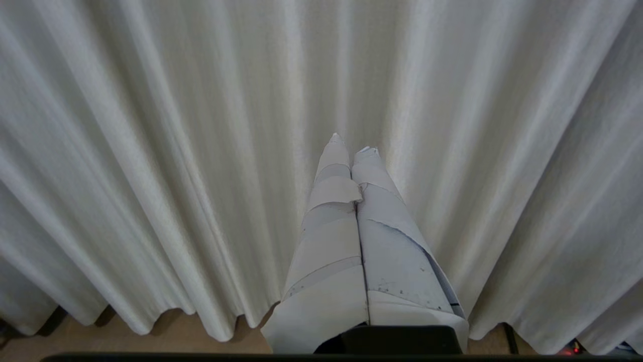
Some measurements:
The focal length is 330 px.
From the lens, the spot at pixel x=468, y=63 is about 49.1 cm away.
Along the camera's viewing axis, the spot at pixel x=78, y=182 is 77.4 cm out.
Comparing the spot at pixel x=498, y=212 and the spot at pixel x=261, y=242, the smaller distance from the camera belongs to the spot at pixel x=498, y=212.
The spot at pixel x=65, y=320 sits 120.8 cm from the camera.
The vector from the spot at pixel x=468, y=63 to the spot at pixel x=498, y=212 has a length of 28.3 cm.
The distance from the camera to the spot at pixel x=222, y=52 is 57.6 cm.
